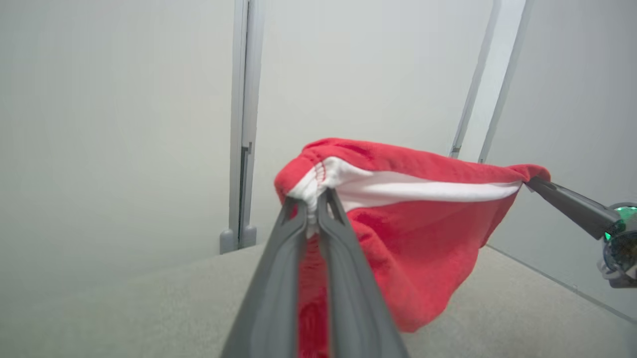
Give me the range from the camera to the surface at [545, 94]. Tell me briefly. -> Depth: 94.6 cm.
Give me the range from the camera to the surface at [473, 62]. Tell me briefly. -> Depth: 107.2 cm.
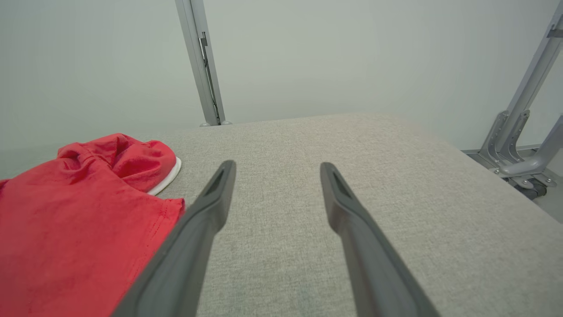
Give me the range from the camera to the surface at [196, 184]. Tell me briefly. -> Depth: 25.1 cm.
Give me the range from the camera to the surface at [243, 259]. Tell me briefly. -> Depth: 17.4 cm.
